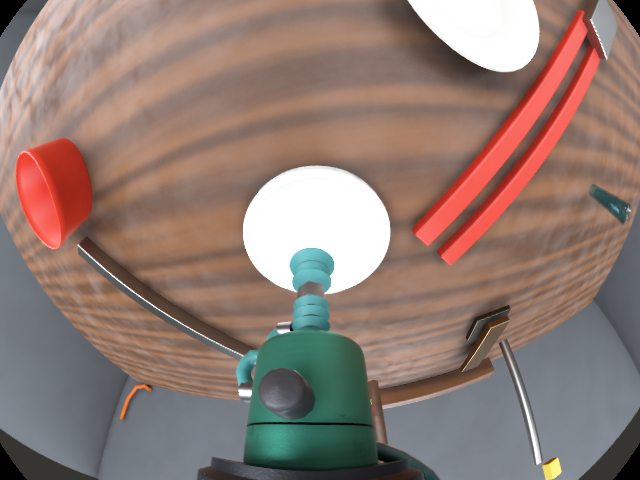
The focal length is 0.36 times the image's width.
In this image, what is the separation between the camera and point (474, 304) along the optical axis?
222mm

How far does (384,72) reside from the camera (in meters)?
0.104

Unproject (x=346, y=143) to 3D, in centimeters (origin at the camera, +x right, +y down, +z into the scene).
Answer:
(1.6, -5.8, 12.9)

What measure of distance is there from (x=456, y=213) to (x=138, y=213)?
0.826 feet

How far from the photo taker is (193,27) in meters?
0.080

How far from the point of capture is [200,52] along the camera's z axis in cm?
9.1

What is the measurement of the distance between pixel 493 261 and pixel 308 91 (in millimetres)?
224

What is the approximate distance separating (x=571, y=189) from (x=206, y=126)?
13.72 inches

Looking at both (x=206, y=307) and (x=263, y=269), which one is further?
(x=206, y=307)

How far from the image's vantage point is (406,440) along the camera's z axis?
25.42 inches

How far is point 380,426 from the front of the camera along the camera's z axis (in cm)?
21.1

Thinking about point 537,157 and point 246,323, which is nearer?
point 537,157

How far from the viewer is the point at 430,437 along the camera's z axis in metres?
0.623

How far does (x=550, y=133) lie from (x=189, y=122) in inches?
10.64

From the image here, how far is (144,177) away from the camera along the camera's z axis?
0.133 metres

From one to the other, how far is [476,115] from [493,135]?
0.073 ft

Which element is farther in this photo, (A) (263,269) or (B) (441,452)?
(B) (441,452)

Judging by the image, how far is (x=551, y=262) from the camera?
7.61 inches

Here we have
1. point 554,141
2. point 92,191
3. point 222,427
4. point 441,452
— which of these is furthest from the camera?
point 222,427

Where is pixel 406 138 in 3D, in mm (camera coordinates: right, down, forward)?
(54, -63, 126)

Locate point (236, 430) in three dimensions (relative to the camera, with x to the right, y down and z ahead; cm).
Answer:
(-40.9, 93.3, 79.1)

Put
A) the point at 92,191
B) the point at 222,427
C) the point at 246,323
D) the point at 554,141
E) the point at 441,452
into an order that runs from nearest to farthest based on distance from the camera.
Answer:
the point at 554,141 → the point at 92,191 → the point at 246,323 → the point at 441,452 → the point at 222,427

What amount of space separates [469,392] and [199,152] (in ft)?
4.059
